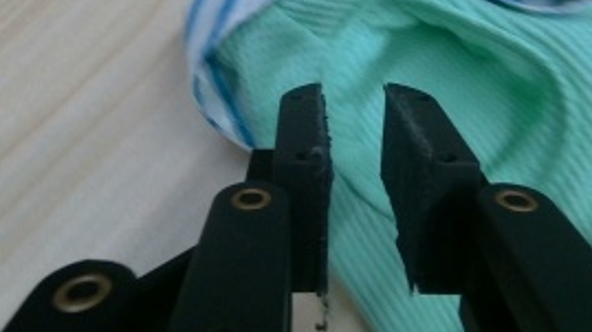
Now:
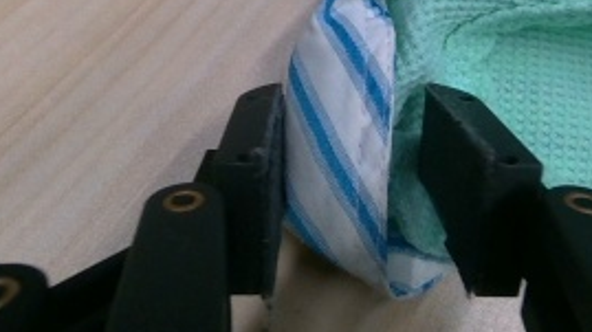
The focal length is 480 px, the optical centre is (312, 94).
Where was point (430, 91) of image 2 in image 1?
on the gripper
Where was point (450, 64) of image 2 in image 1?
hidden
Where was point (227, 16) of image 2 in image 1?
hidden
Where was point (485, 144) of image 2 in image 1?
on the gripper
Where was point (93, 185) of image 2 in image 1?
hidden
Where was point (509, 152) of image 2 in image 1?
on the gripper
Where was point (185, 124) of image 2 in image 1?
hidden
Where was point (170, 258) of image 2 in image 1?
on the gripper
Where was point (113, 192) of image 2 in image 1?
hidden
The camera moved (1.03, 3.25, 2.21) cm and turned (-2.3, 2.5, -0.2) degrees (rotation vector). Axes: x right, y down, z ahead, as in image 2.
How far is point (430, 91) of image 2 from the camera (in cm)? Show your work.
Same point in image 1: it moves with the camera, so can't triangulate
Estimated depth ≈ 9.2 cm
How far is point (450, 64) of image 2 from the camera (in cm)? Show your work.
Same point in image 1: hidden, so can't triangulate
Estimated depth ≈ 10.2 cm
